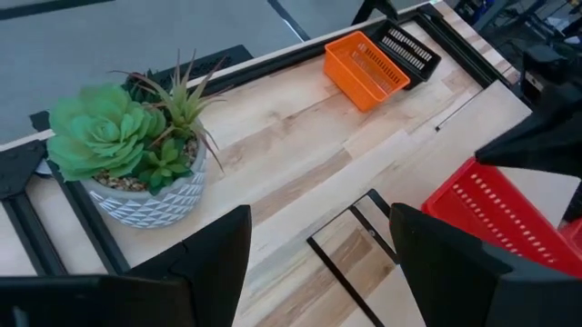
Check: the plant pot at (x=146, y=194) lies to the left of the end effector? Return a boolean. True
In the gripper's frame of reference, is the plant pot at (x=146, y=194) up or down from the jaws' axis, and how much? It's 2.6 inches down in the gripper's frame.
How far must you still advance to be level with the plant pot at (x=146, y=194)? 6.3 inches along the approach axis.
